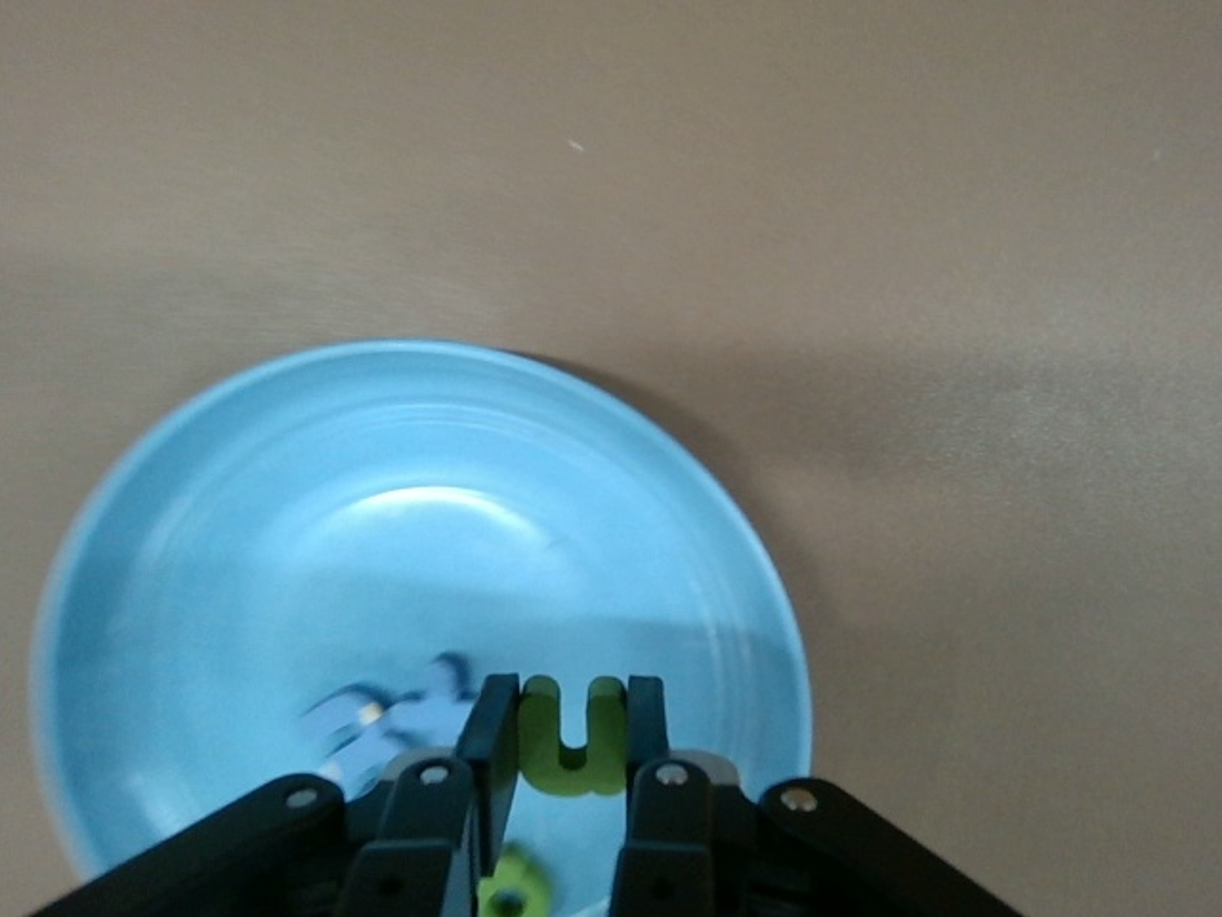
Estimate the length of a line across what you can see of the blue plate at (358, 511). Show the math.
Real size ≈ 18.1 cm
Edge pixels: (40, 630), (759, 543)
Size in pixels = √((759 − 40)² + (630 − 543)²) = 724 px
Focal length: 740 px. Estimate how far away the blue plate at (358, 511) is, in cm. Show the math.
Depth = focal length × real size / size in pixels = 740 × 18.1 / 724 = 18.5 cm
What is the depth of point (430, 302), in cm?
19.9
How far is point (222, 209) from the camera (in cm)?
19.7
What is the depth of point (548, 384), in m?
0.177
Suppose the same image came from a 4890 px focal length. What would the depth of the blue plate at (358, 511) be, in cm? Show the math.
Depth = focal length × real size / size in pixels = 4890 × 18.1 / 724 = 122.2 cm
